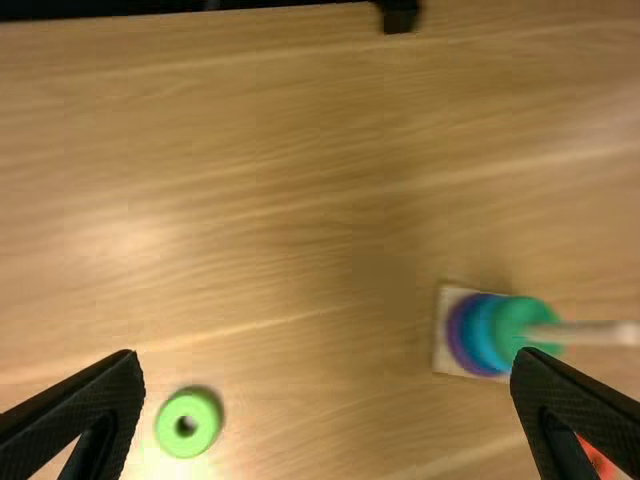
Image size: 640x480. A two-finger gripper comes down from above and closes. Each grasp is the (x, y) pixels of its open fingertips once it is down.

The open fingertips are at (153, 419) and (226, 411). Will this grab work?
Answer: Yes

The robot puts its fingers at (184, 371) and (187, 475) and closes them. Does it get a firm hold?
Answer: Yes

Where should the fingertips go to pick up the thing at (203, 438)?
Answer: [[158, 395], [223, 447]]

